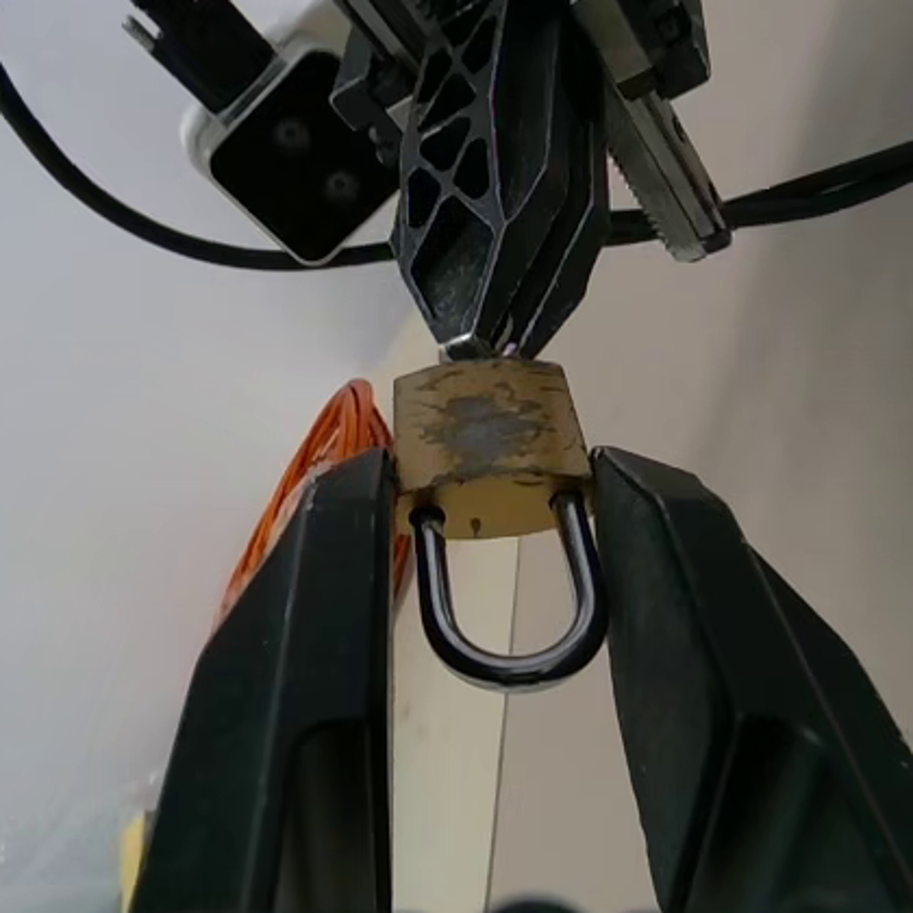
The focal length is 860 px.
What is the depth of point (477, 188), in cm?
12.5
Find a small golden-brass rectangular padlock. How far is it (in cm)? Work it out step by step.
Location: (488, 431)
Edges: (397, 453), (584, 444)
Apparent size = √((584 - 397)² + (453 - 444)²) = 187 px
Physical size ≈ 2.4 cm
Distance from the camera = focal length × physical size / apparent size = 860 × 2.4 / 187 = 11.0 cm
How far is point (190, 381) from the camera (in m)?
0.83
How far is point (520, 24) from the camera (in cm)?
13.7
